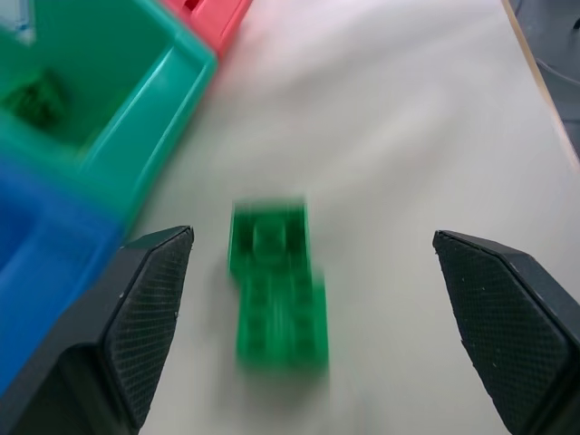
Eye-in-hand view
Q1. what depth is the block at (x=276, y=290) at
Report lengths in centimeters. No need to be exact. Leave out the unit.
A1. 14

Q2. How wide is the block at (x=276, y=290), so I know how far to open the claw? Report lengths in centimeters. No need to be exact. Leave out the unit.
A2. 3

